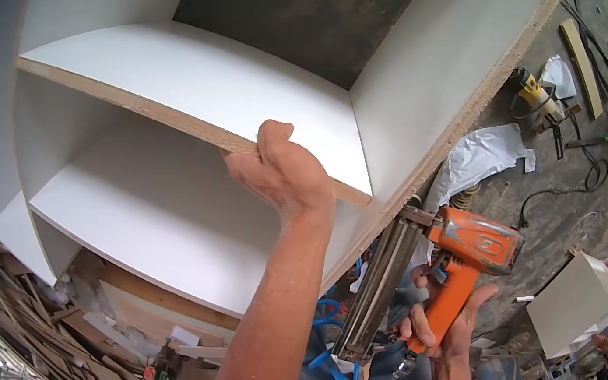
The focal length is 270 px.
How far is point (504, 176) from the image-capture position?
2.401ft

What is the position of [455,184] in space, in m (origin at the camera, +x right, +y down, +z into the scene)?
(0.411, -0.023, 0.661)

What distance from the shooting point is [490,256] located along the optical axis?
240 mm

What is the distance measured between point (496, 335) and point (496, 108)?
1.544 metres

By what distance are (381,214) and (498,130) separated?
2.258 feet

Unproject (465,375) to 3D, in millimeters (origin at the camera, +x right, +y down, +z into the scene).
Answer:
(223, 259, 265)

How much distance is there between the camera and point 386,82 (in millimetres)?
502

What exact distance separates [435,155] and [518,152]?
2.483ft

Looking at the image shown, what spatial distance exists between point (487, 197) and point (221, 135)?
2.955ft

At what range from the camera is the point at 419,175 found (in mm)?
216

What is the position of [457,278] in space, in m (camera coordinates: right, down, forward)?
(0.175, 0.099, 0.263)

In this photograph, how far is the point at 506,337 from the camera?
4.101 feet

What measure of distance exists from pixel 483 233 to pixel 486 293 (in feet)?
0.257

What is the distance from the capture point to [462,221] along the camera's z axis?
24.7 cm

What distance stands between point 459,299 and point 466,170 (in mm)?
512

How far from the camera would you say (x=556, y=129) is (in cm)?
50.8

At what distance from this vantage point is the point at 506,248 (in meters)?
0.234

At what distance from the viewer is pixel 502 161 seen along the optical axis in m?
0.632
